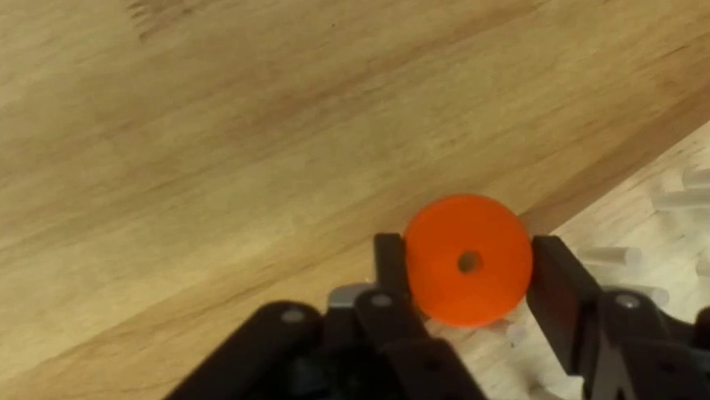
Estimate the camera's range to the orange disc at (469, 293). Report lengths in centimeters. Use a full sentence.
Measured from the camera, the orange disc at (469, 293) is 16.1 cm away.

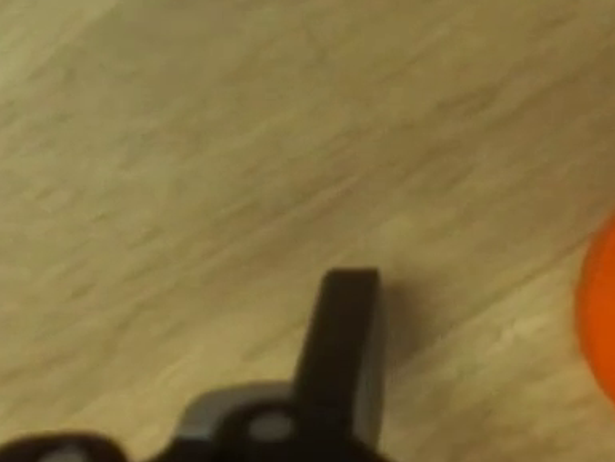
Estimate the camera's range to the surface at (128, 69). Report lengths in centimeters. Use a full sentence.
Measured from the camera, the surface at (128, 69) is 16.8 cm away.

